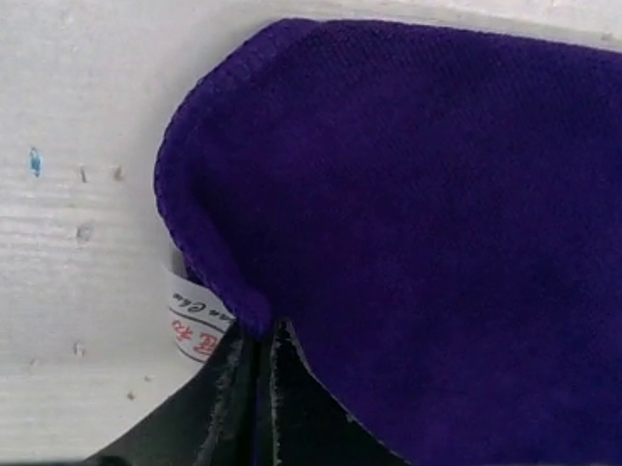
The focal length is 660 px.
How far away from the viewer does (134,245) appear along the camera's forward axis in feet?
0.506

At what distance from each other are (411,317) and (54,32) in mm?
107

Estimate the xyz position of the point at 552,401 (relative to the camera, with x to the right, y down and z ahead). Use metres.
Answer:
(0.068, 0.047, 0.184)

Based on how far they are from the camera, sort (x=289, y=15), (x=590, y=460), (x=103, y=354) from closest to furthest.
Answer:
1. (x=289, y=15)
2. (x=103, y=354)
3. (x=590, y=460)

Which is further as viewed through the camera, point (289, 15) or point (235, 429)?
point (289, 15)

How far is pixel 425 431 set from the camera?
18.2 centimetres

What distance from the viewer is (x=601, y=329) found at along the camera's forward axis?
178 mm

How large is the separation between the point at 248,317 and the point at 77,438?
0.064 metres

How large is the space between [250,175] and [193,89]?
23 mm

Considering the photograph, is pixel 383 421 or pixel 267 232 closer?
pixel 267 232

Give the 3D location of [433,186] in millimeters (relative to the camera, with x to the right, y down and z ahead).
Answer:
(29, -11, 156)

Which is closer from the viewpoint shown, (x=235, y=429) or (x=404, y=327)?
(x=235, y=429)

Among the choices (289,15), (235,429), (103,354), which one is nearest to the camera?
(235,429)

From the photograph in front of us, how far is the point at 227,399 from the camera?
9.7 cm

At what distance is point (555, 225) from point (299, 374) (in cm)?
8.8

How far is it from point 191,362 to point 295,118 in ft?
0.224

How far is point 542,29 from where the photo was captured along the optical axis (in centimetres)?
15.1

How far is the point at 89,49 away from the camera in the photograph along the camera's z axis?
13.8 centimetres

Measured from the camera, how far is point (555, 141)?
0.512 feet

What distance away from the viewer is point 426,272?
0.539 ft

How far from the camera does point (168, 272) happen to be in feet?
0.518

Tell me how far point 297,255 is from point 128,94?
0.176ft

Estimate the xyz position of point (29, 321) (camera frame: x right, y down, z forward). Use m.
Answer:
(-0.068, 0.021, 0.157)
